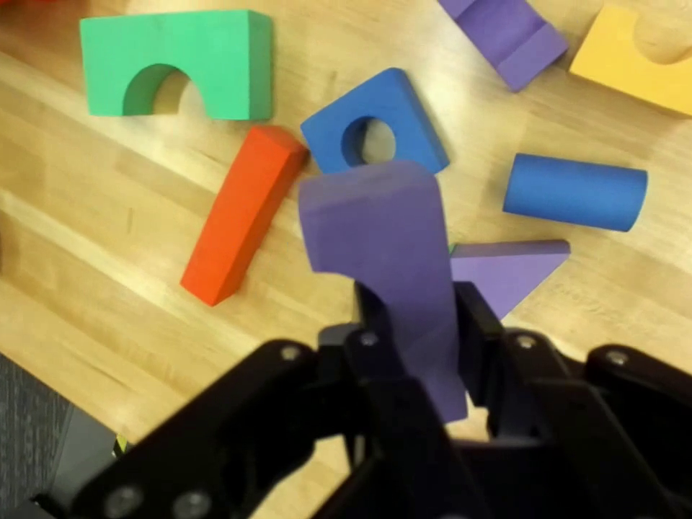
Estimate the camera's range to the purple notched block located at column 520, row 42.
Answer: 31.6 cm
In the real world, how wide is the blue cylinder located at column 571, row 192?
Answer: 3.6 cm
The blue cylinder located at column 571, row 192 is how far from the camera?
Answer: 31.8 cm
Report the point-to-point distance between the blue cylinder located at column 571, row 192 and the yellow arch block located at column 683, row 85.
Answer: 7.7 cm
